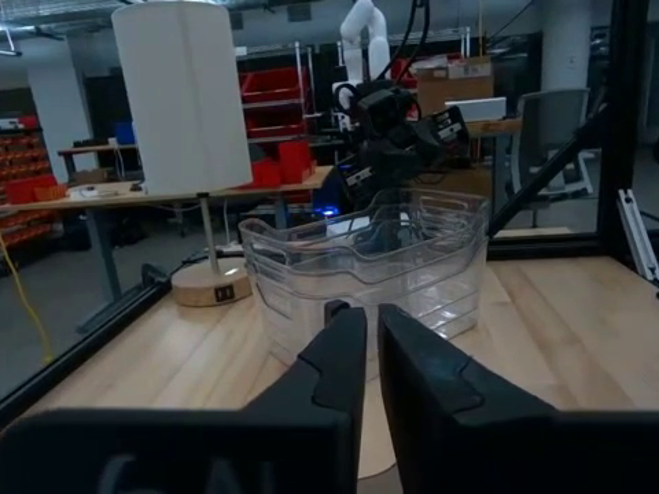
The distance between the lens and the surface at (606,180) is 69.7 centimeters.
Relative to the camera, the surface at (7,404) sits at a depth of 44.0 centimeters.
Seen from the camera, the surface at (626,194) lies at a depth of 68.7 centimeters.
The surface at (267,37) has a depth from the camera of 458.5 centimeters.
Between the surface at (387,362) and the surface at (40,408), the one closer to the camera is the surface at (387,362).
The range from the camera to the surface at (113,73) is 490.1 centimeters.
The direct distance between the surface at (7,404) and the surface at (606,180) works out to 84.5 centimeters.
